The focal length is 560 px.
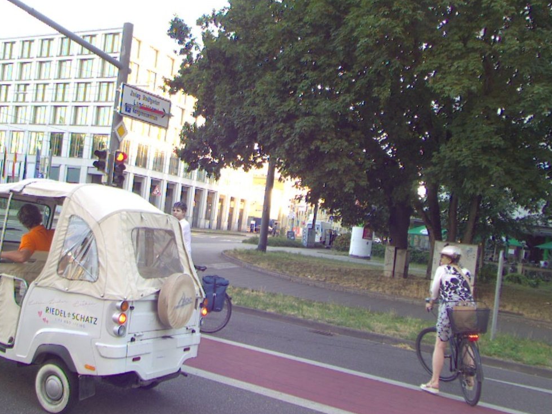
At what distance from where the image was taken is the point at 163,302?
417 centimetres

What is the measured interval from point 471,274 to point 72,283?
478cm

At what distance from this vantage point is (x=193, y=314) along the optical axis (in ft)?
14.8

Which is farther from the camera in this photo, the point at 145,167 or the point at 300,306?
the point at 145,167

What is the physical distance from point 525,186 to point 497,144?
1.57 metres

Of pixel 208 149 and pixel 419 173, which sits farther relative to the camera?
pixel 208 149

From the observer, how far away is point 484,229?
35.4m

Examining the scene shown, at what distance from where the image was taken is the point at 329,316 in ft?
36.8

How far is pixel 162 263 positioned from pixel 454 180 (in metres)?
13.3

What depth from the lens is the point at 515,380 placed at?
8.52m

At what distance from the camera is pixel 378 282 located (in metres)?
18.2

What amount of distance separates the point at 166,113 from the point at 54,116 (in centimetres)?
6283

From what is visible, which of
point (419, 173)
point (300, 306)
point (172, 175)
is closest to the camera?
point (300, 306)

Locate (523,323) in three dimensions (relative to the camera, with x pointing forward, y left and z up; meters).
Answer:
(14.66, -6.05, -2.80)

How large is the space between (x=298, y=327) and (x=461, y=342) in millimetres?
4470

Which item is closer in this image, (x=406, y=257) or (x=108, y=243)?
(x=108, y=243)

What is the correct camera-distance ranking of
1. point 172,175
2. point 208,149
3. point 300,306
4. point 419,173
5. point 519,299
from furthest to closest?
point 172,175 → point 208,149 → point 519,299 → point 419,173 → point 300,306

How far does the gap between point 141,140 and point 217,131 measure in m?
56.0

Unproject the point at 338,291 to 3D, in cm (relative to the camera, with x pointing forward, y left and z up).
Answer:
(1682, -180, -240)

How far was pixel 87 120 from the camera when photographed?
226 ft

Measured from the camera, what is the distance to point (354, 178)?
14.6 m

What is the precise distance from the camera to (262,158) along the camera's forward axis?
711 inches

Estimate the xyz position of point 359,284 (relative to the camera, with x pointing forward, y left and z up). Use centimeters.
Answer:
(1776, -252, -230)
